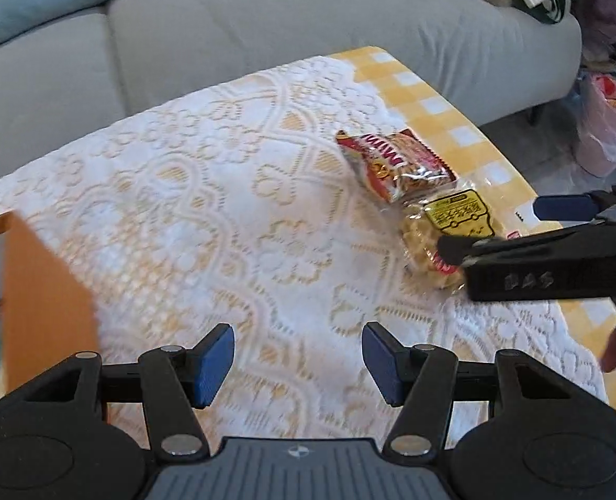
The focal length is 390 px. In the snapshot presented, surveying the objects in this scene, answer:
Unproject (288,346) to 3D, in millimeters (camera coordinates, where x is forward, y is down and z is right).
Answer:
(267, 67, -14)

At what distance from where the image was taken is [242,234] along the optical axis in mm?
315

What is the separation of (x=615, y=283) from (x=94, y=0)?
0.869 metres

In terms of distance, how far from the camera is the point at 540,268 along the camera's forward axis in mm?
139

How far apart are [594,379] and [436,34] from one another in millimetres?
568

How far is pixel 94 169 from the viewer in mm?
355

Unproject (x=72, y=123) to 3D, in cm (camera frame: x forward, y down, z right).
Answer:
(42.1, -16.3, -30.5)

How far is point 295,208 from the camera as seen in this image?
330 millimetres

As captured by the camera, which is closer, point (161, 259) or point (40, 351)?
point (40, 351)

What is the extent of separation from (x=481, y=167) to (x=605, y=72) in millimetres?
1052

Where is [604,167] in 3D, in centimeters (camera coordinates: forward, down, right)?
(83.5, -22.1, 82.4)

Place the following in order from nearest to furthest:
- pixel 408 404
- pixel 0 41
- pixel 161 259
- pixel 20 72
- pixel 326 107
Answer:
pixel 408 404, pixel 161 259, pixel 326 107, pixel 20 72, pixel 0 41

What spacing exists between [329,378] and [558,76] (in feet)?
3.069

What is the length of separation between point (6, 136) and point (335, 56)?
46.9 cm

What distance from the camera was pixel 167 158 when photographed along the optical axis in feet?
1.187

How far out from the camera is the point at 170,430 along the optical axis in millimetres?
65

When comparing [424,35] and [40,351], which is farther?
[424,35]

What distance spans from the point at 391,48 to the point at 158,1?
0.411m

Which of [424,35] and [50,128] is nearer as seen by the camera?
[50,128]

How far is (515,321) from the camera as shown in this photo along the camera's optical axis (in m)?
0.275

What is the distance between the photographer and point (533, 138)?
962 millimetres

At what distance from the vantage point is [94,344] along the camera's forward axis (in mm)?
255

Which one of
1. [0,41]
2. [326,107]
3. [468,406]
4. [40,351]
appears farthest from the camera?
[0,41]
